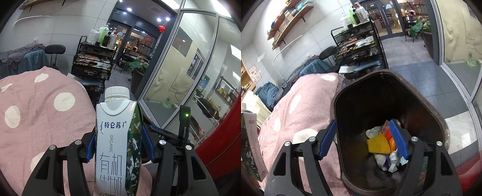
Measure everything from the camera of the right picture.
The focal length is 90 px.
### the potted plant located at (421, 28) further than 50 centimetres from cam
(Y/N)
Y

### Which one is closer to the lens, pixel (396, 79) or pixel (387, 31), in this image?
pixel (396, 79)

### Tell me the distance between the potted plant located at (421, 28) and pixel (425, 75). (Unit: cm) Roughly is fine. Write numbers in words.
one hundred three centimetres

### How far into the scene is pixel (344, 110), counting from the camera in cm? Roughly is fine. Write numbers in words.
twenty-nine centimetres

